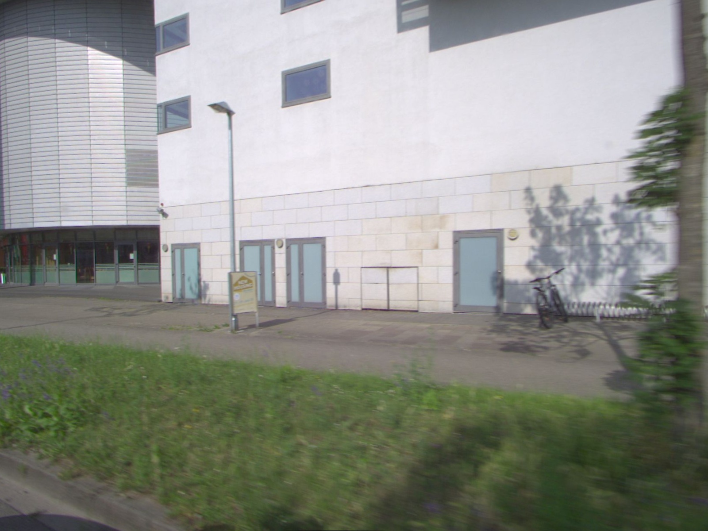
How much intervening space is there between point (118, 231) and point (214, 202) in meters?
13.9

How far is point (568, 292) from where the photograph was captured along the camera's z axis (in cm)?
1079

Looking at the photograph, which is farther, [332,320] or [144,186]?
[144,186]

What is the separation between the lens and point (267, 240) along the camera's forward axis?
14.5 metres

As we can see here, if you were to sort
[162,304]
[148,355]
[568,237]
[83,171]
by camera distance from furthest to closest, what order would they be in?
[83,171]
[162,304]
[568,237]
[148,355]

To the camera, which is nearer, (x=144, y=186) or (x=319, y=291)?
(x=319, y=291)

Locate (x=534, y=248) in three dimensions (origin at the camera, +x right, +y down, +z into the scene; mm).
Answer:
(4489, -405, 11079)

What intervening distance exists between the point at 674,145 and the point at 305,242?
11.7m

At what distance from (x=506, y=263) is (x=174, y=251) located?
12.0 meters

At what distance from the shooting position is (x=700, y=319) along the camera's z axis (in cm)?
262

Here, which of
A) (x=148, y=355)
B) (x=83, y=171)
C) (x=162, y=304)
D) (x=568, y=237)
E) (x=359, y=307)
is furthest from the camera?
(x=83, y=171)

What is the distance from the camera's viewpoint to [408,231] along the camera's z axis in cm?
1247

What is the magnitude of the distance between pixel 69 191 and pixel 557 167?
24620 mm

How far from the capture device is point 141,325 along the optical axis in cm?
1062

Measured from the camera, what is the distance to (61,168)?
23734 millimetres

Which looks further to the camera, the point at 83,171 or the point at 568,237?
the point at 83,171

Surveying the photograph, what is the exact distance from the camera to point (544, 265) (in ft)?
36.0

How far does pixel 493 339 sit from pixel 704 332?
5677 millimetres

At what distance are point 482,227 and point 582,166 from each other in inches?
103

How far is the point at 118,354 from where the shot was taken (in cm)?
616

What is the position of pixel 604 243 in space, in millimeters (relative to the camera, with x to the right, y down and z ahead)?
(5834, -490, 10472)

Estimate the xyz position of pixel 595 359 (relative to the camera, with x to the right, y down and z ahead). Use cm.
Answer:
(343, 130, 635)

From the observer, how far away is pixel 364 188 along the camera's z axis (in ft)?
42.6
